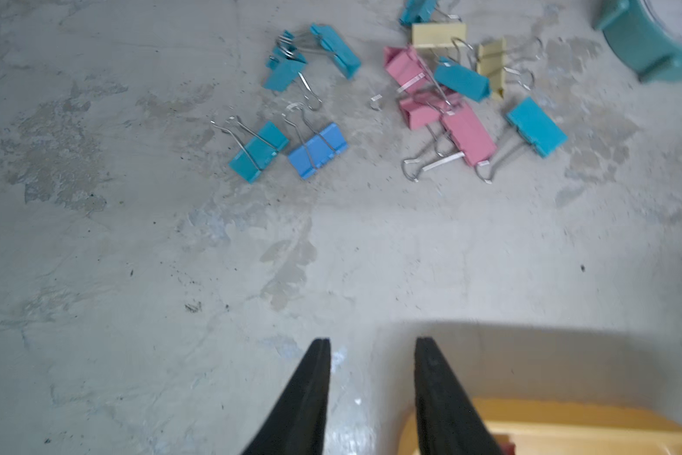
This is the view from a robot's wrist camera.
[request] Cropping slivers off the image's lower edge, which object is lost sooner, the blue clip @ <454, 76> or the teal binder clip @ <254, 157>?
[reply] The teal binder clip.
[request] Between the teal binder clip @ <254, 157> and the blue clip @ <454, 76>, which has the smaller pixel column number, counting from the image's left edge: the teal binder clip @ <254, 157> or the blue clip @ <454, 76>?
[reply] The teal binder clip.
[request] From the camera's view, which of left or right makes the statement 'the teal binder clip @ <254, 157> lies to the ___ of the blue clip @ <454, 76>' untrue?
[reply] Right.
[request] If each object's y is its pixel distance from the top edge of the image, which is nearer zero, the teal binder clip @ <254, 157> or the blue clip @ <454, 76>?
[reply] The blue clip.
